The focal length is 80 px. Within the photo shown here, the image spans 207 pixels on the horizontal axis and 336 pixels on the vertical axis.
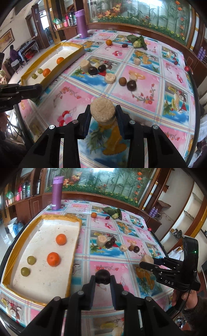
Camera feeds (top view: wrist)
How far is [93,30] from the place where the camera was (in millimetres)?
544

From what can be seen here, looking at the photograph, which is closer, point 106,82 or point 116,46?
point 106,82

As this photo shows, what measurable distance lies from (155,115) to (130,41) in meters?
0.405

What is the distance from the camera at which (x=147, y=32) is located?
31.63 inches

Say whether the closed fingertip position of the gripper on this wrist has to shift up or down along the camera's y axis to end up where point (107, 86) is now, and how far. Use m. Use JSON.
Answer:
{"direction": "up", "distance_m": 0.035}

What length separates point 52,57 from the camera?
337mm

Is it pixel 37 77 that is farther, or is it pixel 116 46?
pixel 116 46

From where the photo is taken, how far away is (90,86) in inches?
8.30

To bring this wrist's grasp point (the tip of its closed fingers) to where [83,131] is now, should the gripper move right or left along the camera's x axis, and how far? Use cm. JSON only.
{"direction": "left", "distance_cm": 2.0}

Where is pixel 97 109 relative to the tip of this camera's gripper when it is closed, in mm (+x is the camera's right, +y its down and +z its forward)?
(-8, -4, -25)

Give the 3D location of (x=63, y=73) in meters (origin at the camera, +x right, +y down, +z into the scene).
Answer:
(-0.141, -0.048, 0.257)

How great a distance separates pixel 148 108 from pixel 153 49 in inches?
13.81

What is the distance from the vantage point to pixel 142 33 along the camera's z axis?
874mm

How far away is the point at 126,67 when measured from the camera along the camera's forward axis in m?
0.246

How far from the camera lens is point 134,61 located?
0.813 ft

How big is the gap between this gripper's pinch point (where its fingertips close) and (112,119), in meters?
0.030

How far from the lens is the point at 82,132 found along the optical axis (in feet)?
0.216

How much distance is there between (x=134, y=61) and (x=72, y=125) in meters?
0.261

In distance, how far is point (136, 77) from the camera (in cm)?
20.4

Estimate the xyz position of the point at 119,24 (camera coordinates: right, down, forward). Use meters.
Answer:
(0.256, -0.954, 0.921)

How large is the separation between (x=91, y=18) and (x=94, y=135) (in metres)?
1.648

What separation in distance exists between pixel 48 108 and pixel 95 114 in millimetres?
157

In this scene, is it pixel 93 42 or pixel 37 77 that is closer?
pixel 37 77

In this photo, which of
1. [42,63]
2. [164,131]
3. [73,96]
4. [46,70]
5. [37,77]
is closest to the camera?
[164,131]

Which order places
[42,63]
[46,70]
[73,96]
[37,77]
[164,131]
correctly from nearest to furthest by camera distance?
[164,131] < [73,96] < [46,70] < [37,77] < [42,63]

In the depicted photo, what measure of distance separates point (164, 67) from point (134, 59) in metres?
0.142

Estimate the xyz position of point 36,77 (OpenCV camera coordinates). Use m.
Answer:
(-0.288, -0.037, 0.258)
